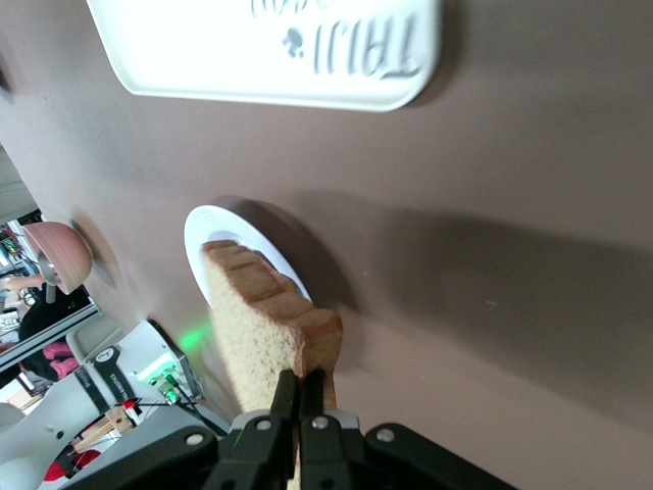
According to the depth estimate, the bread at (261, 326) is 6.8 in from the camera.
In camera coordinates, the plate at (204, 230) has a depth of 16.5 in.
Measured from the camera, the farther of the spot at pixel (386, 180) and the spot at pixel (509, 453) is the spot at pixel (509, 453).
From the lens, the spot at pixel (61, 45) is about 20.5 in away.
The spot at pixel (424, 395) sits 14.1 in from the camera.
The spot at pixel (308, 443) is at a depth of 4.2 in.
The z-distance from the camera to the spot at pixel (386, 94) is 9.2 in.
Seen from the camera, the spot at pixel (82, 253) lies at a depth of 39.4 in.
